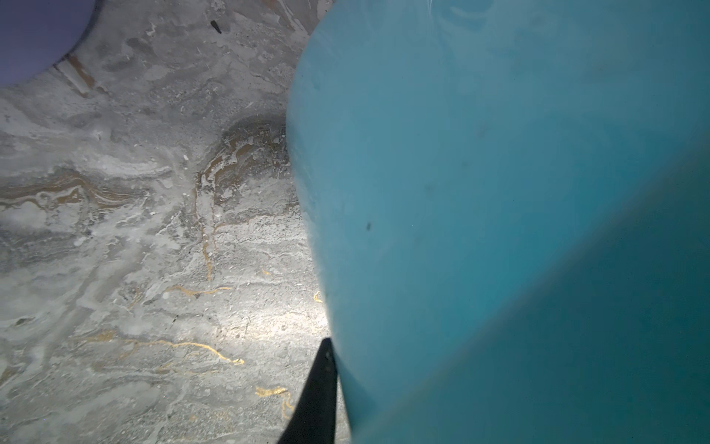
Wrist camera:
[request] Give the depth of point (125, 351) relative to the camera. Reply in plain English.
[reply] Point (125, 351) sits 178 millimeters from the camera.
[request] What is the distance between point (85, 315) and point (186, 194), measured point to point? Reply in plain English.
[reply] The distance of point (85, 315) from point (186, 194) is about 99 millimeters.
[request] How far away does point (231, 102) sit from the point where this was shot? Reply in plain English.
[reply] The z-distance from the camera to point (231, 102) is 187 millimeters.
[request] Estimate the distance from the camera to point (191, 158). Reply in plain English.
[reply] The depth of point (191, 158) is 181 millimeters.
